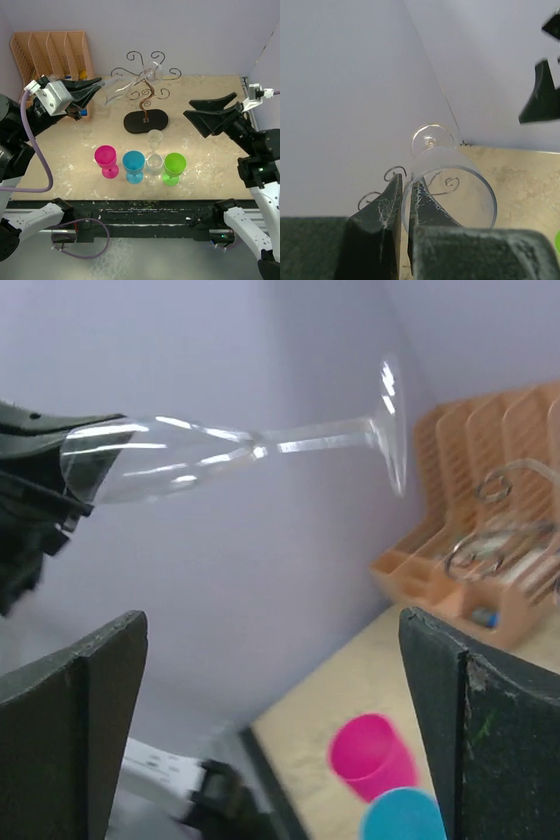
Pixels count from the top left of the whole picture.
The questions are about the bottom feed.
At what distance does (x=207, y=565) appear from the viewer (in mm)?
868

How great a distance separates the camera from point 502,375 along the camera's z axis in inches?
30.96

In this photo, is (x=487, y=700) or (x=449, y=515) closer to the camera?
(x=487, y=700)

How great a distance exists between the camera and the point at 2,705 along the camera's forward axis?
7.2cm

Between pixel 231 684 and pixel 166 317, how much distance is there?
0.686 m

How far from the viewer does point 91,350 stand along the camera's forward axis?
73.4 centimetres

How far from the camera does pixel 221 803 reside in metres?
0.590

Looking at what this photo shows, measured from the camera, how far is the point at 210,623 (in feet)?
2.934

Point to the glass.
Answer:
[244,449]

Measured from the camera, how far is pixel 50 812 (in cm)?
8.5

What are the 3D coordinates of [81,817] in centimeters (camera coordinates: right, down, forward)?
(-4.4, 5.6, 9.8)

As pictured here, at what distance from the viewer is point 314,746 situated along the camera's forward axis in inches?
30.21

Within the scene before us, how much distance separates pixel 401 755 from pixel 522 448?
54.0cm

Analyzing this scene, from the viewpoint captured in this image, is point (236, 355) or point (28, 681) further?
point (236, 355)

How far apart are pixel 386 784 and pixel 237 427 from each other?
0.627m

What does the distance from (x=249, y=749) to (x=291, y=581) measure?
0.332 metres

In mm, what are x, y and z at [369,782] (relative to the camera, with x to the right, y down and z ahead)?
(90, 225, 459)

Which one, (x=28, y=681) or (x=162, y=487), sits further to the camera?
(x=162, y=487)
